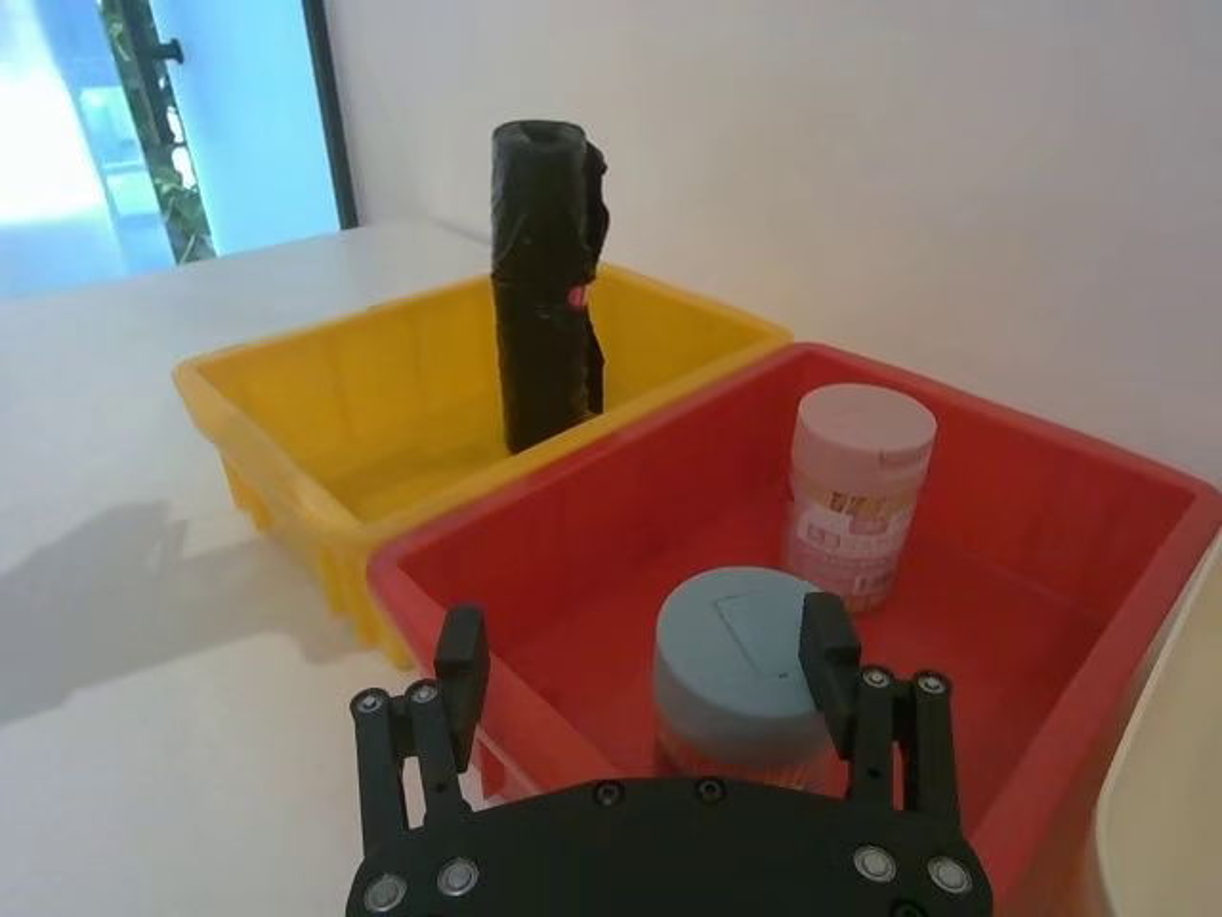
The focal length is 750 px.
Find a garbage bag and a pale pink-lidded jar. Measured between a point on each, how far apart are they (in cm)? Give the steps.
Garbage bag: pixel (545, 287), depth ≈ 33.6 cm
Pale pink-lidded jar: pixel (860, 488), depth ≈ 26.3 cm
Difference across the image ≈ 14.6 cm
Depth difference = 33.6 - 26.3 = 7.3 cm
Total distance = √(difference across the image² + depth difference²) = √(14.6² + 7.3²) = 16.3 cm
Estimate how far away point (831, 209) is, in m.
0.423
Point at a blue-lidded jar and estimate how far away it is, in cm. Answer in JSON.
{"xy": [736, 660], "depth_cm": 17.6}
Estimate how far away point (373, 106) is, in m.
0.768
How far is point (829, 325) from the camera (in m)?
0.453
